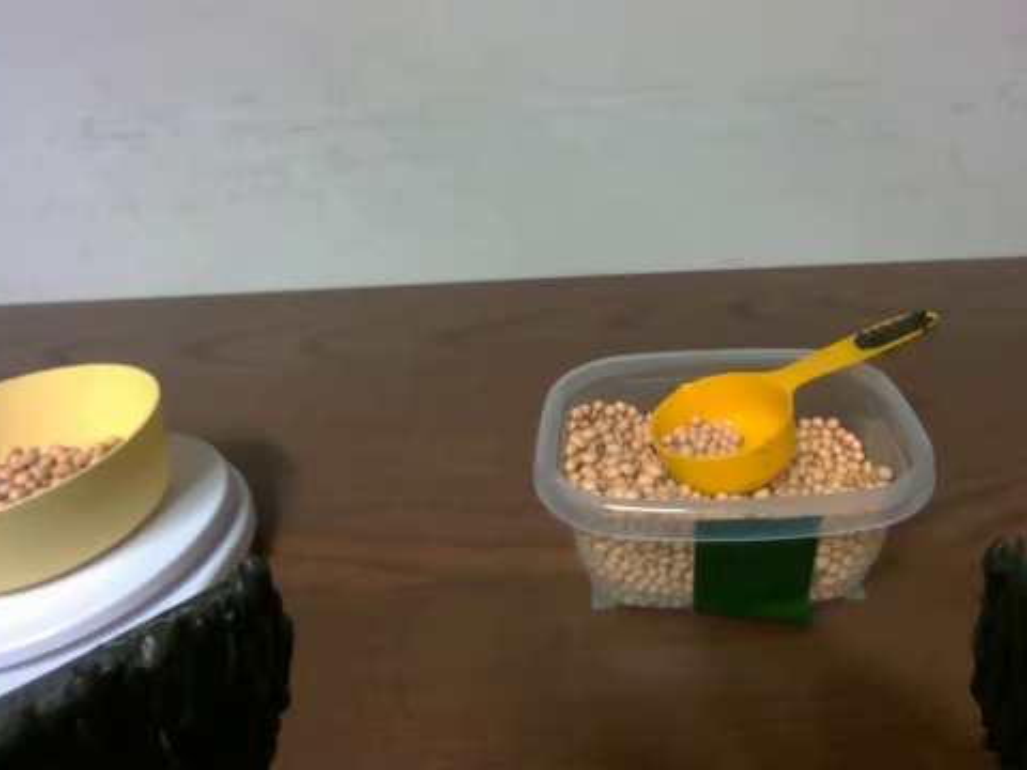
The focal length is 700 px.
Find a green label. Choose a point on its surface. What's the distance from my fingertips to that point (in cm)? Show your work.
Where the fingertips would meet: at (617, 636), depth ~ 9.5 cm
Green label: at (756, 567), depth ~ 27.3 cm
Ahead = object depth - fingertip depth = 27.3 - 9.5 = 17.8 cm
Right of the fingertips ~ 5.4 cm
Down from the fingertips ~ 3.9 cm
Total distance = sqrt(ahead**2 + right**2 + down**2) = sqrt(17.8**2 + 5.4**2 + 3.9**2) = 19.0 cm
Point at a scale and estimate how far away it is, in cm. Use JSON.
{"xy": [13, 634], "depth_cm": 26.2}
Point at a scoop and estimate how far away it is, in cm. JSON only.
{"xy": [745, 396], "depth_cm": 31.0}
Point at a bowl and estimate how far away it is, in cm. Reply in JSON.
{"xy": [75, 405], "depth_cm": 33.2}
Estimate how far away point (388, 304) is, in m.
0.595
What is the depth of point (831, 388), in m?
0.337
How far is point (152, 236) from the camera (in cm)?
59.8
